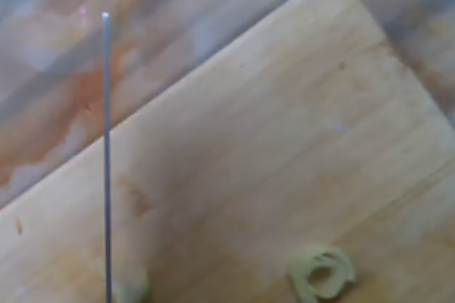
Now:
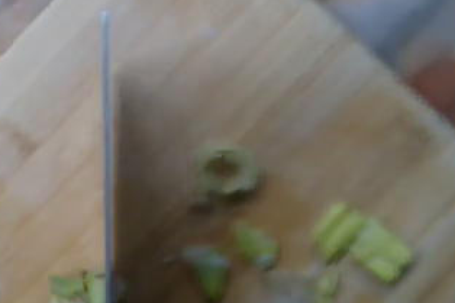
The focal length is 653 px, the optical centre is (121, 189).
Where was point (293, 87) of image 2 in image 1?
[404, 194]
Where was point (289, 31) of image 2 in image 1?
[410, 140]
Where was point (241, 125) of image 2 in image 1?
[348, 221]
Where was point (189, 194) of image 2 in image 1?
[287, 278]
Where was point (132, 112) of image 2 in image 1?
[246, 190]
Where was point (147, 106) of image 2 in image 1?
[261, 187]
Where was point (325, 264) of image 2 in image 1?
out of view
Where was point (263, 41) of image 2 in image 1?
[383, 145]
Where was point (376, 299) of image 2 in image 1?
out of view
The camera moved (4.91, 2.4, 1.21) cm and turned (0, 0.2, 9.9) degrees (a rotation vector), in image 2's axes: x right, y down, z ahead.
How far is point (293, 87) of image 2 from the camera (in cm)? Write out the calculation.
Match in image 1: (404, 194)
Lens distortion: small
With the camera's turn undone = (404, 194) rotated by (0, -0.2, -9.9) degrees = (398, 146)
Shift in x = 398 - 293 = 105 px
Pixels from centre = 398 - 121 = 277 px
Depth = (focal length * move right - pixels from centre * move ahead) / shift = (653 * 4.91 - 277 * 1.21) / 105 = (3206.23 - 335.17) / 105 = 2871.06 / 105 = 27.3 cm
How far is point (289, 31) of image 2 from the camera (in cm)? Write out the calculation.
Match in image 1: (410, 140)
Lens distortion: small
With the camera's turn undone = (410, 140) rotated by (0, -0.2, -9.9) degrees = (395, 91)
Shift in x = 395 - 289 = 106 px
Pixels from centre = 395 - 121 = 274 px
Depth = (focal length * move right - pixels from centre * move ahead) / shift = (653 * 4.91 - 274 * 1.21) / 106 = (3206.23 - 331.54) / 106 = 2874.69 / 106 = 27.1 cm
